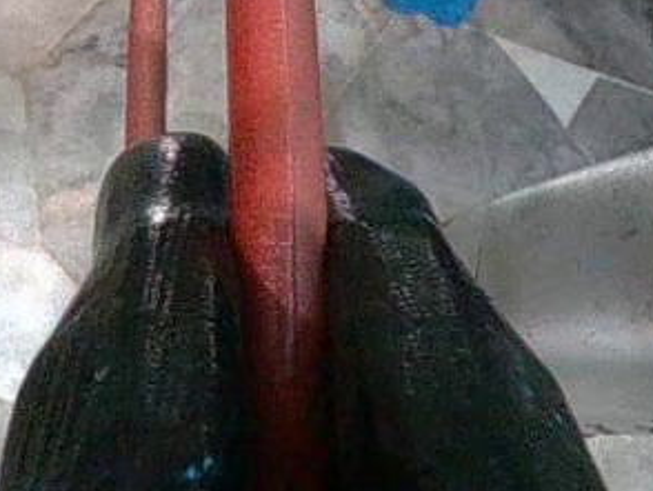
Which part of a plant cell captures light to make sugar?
The chloroplast
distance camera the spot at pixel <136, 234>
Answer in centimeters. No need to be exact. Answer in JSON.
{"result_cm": 7}
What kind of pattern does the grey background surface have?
Mottled, angular stone-like patches
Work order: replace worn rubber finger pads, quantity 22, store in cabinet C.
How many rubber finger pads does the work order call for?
The work order calls for 22 rubber finger pads.
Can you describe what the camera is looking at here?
Two dark, glossy gripper fingers reach in from the bottom of the view, with a long red bar running between them. A thinner reddish bar shows behind the left finger. The surface beyond is mottled grey with angular patches, and there is a bit of bright blue at the top.
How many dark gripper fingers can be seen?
There are two dark gripper fingers.
